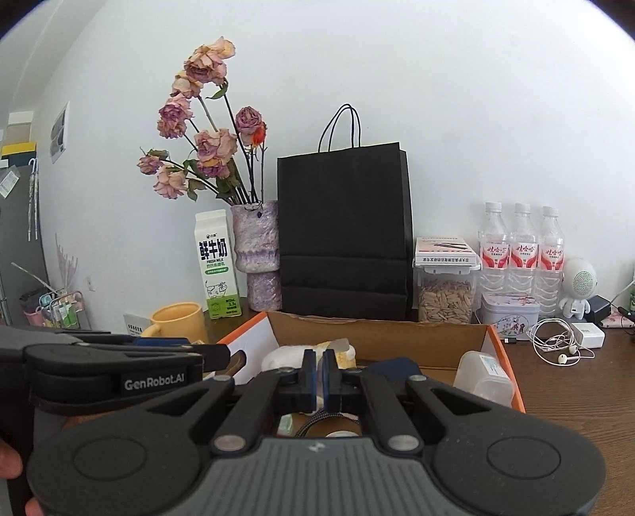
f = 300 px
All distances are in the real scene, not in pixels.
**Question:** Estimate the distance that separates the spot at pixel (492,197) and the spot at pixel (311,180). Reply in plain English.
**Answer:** A string stretched from the spot at pixel (492,197) to the spot at pixel (311,180) would measure 36 cm.

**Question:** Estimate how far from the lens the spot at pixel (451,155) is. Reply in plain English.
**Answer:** In camera coordinates, the spot at pixel (451,155) has a depth of 50 cm.

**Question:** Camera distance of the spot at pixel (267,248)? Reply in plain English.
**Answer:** The picture puts the spot at pixel (267,248) at a depth of 60 cm.

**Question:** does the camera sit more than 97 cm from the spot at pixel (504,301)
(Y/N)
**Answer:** N.

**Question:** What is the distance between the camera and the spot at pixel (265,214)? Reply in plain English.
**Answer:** In this image, the depth of the spot at pixel (265,214) is roughly 58 cm.

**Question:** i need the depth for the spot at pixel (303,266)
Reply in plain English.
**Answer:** Looking through the camera, the spot at pixel (303,266) is about 58 cm away.

